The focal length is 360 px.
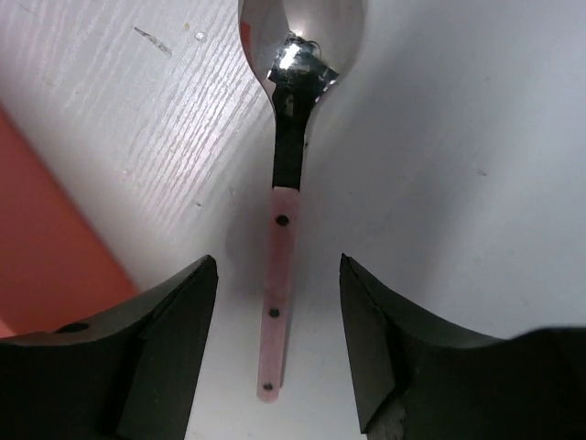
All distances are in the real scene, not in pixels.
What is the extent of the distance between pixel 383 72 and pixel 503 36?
0.043m

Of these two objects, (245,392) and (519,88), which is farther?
(245,392)

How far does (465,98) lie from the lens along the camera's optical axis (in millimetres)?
134

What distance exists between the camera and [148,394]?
81 millimetres

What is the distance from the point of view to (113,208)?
0.500ft

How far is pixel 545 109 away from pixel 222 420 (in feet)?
0.696

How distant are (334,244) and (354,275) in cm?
3.9

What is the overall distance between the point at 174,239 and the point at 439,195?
0.377ft

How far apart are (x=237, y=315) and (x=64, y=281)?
0.243 ft

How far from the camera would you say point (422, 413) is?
63 millimetres

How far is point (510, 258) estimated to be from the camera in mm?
158

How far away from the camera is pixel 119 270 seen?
0.522ft

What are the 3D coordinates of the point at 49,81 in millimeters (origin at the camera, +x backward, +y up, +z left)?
(-135, 55, 92)

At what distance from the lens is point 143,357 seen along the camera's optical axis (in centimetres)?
7.7

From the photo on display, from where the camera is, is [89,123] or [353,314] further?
[89,123]

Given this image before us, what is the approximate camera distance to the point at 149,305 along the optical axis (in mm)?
91

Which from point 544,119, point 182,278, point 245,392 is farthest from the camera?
point 245,392

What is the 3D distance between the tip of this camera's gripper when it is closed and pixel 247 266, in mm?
19

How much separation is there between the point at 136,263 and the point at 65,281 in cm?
3.5

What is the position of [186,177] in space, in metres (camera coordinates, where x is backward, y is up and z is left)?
(-0.147, 0.020, 0.044)

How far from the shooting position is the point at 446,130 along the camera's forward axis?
138 millimetres

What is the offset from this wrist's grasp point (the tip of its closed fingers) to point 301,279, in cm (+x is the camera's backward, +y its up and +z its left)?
(-1.4, -0.8, -1.0)

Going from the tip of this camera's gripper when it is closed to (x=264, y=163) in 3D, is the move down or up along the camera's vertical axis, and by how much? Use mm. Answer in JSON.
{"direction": "up", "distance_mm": 41}

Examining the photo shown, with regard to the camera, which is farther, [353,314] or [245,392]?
[245,392]

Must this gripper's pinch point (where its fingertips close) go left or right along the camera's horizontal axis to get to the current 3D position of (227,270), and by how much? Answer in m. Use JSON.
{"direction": "left", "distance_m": 0.023}

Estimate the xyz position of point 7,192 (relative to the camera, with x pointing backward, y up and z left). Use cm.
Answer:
(-12.2, 1.2, 9.8)

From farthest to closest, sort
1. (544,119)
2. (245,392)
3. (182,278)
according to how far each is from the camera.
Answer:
(245,392), (544,119), (182,278)
